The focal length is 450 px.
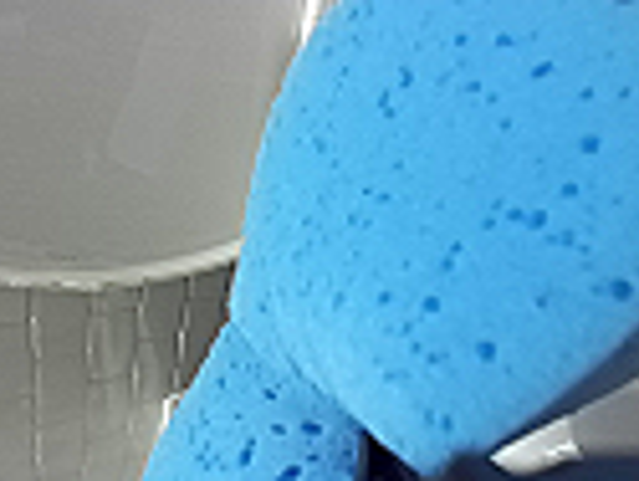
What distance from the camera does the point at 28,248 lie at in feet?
1.20

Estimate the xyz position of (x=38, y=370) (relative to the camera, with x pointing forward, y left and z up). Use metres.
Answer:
(0.726, 0.457, -0.212)

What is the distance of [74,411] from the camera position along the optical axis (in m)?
0.80

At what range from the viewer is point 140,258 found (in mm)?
402

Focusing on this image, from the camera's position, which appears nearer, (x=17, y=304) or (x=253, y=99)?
(x=253, y=99)

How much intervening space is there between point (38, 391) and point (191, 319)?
0.27 metres

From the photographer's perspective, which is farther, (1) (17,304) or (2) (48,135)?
(1) (17,304)

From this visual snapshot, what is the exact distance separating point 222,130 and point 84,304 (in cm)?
47.7

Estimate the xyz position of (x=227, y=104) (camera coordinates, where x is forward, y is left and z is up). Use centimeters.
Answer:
(38.8, 7.9, 11.7)

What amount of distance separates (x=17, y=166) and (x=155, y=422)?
2.395ft

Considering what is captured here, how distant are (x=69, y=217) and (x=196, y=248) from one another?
4.24 inches

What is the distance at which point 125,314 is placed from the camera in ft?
2.51

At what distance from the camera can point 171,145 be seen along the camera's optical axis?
384mm

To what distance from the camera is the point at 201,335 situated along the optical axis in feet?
2.89

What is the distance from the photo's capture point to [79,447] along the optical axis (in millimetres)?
848

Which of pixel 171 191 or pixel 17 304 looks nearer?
pixel 171 191

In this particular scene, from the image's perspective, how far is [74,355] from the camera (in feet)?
2.46
